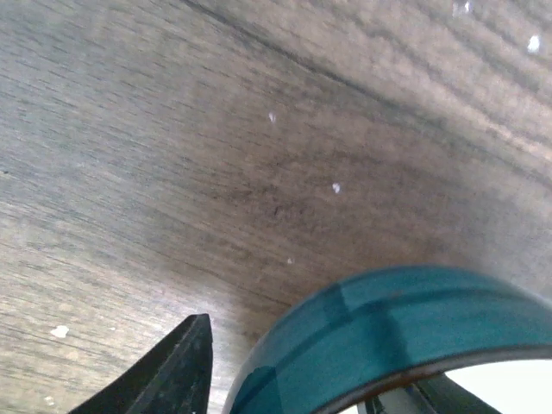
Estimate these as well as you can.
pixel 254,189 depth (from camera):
10.8 centimeters.
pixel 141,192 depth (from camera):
10.5 centimeters.
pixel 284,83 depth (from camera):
9.9 centimeters.
